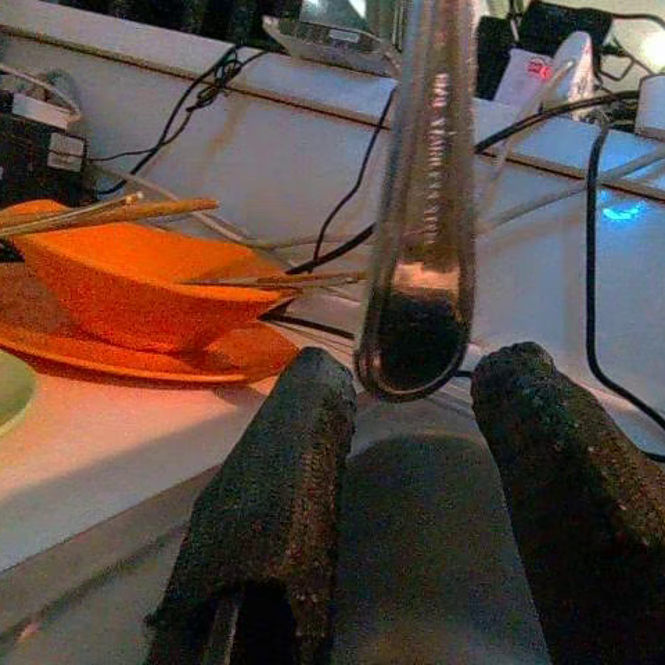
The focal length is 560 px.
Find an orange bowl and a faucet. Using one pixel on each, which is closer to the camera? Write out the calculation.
Orange bowl: pixel (117, 276), depth ≈ 27.9 cm
Faucet: pixel (421, 277), depth ≈ 9.2 cm
Compare the depths: 9.2 < 27.9
Closer to the camera: faucet
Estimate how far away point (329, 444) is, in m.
0.08
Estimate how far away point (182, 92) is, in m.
0.57
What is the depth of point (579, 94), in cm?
45.4
